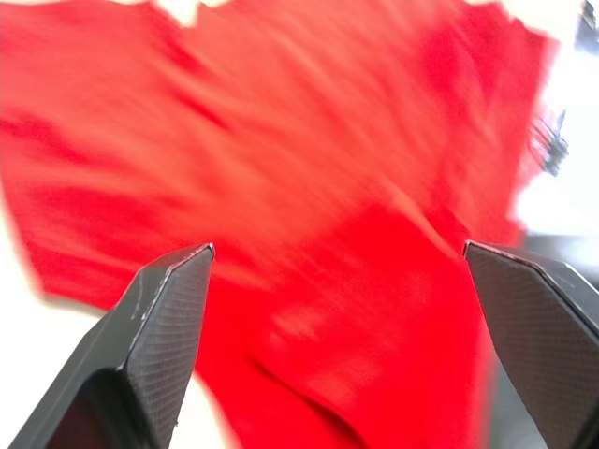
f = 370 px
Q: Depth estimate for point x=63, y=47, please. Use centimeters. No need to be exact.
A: About 24 centimeters.
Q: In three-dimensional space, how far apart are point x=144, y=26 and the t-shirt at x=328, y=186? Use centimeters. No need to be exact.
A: I'd say 18 centimeters.
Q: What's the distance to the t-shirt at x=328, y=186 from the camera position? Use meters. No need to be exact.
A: Roughly 0.21 meters from the viewpoint.
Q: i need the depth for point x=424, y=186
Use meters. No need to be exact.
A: It's roughly 0.23 meters from the lens.
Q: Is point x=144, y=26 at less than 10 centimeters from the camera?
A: nope
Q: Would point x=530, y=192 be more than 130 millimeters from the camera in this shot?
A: yep
